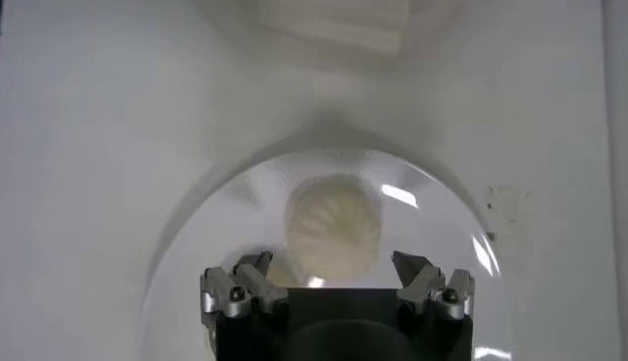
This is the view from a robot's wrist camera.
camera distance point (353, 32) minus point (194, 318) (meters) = 0.04
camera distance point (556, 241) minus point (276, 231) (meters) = 0.05
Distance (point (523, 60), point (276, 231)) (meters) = 0.30
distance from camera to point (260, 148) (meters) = 0.27
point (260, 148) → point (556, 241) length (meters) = 0.30
